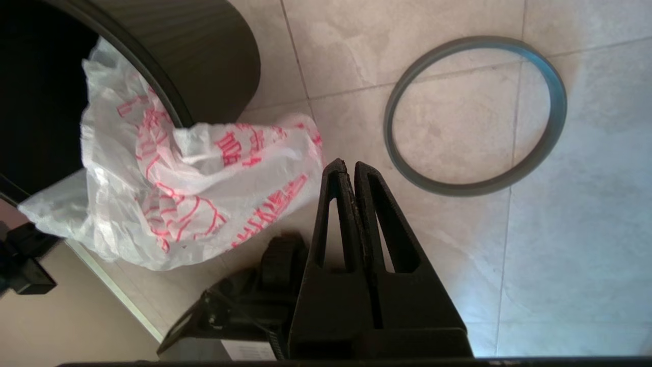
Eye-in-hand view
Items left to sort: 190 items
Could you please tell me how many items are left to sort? 190 items
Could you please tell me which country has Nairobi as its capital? Kenya
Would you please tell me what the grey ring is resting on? The grey ring is on the tiled floor.
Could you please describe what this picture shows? A black gripper is above a light tiled floor, with a dark ribbed bin holding a white plastic bag with red print on the left and a grey ring lying on the right.
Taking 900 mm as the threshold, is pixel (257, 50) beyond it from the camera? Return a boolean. false
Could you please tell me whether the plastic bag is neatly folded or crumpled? Crumpled
